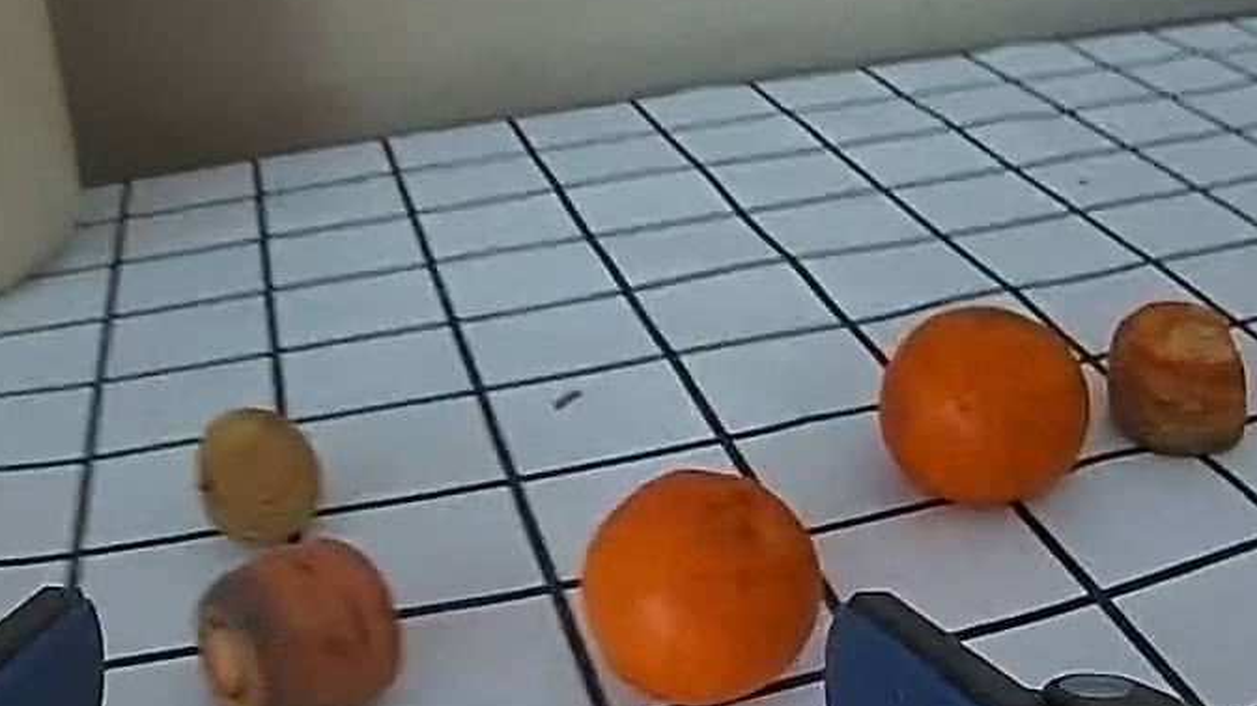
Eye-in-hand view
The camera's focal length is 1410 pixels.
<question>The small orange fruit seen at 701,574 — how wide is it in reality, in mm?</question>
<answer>It's about 39 millimeters across.</answer>
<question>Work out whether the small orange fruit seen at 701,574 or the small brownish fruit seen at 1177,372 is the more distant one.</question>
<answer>I'd go with the small brownish fruit.</answer>
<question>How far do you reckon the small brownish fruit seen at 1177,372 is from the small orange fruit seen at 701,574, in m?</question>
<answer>0.130 meters</answer>
